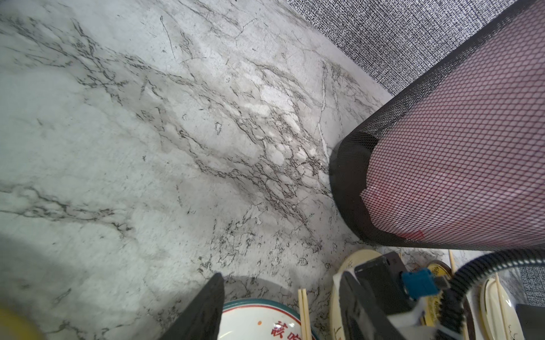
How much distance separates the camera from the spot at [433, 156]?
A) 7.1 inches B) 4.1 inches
A)
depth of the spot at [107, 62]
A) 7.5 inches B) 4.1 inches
A)
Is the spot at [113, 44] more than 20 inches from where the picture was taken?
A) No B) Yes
A)
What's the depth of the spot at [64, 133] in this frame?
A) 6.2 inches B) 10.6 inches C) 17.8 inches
A)
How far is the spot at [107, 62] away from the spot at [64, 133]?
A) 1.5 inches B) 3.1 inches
B)
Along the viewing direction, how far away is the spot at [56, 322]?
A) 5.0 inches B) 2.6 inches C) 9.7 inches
A)
